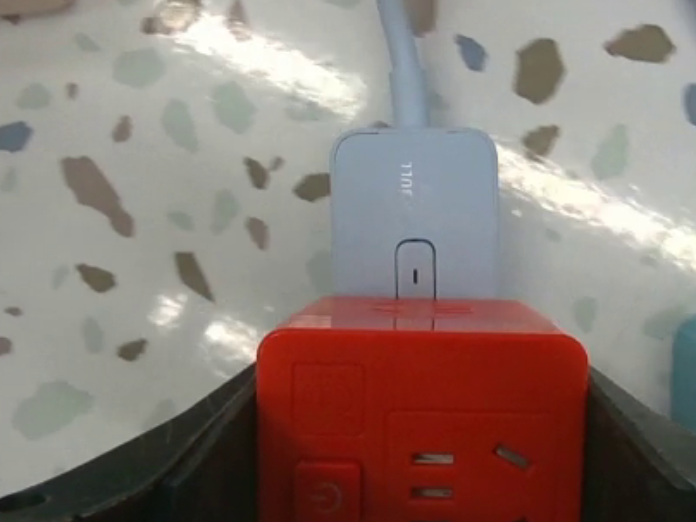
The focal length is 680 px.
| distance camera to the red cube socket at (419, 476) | 0.116 meters |
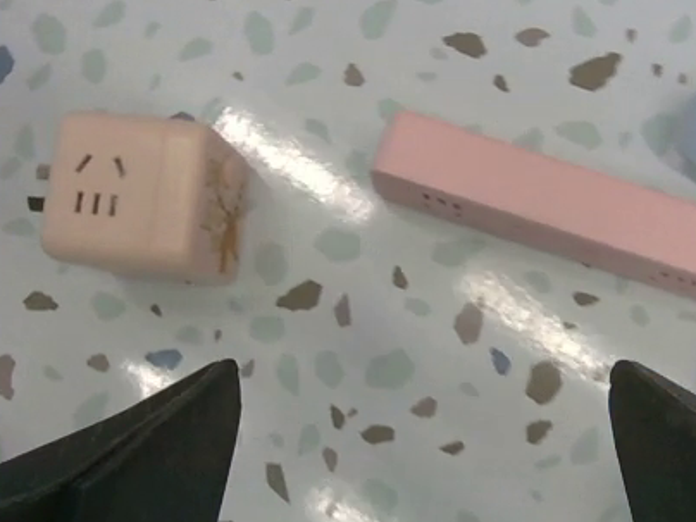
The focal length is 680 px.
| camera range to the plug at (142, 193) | 0.253 meters |
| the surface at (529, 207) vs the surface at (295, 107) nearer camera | The surface at (529, 207) |
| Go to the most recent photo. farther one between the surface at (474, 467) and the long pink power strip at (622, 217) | The surface at (474, 467) |
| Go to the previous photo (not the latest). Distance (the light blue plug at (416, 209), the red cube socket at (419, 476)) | 0.075 meters |
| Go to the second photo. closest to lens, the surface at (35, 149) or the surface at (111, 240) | The surface at (111, 240) |
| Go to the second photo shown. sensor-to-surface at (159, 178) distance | 0.253 meters |
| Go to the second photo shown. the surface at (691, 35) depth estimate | 0.289 meters |
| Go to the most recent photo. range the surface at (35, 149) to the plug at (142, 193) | 0.101 meters |
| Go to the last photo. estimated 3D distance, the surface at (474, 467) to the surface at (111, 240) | 0.169 meters |
